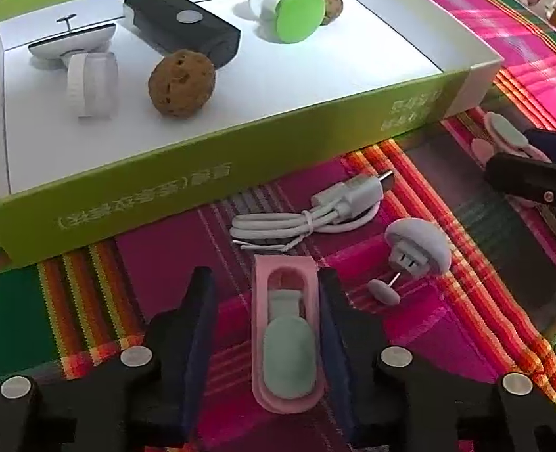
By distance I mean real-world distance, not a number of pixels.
The Euclidean distance from the spot at (99,242) to the spot at (358,388) measures 3.9 in.
The Euclidean distance from the spot at (277,192) to the spot at (376,101) measures 2.0 in.
The Euclidean distance from the spot at (269,25) to the spot at (271,230) measures 5.5 in.
The range from the camera to the spot at (99,242) is 5.1 in.
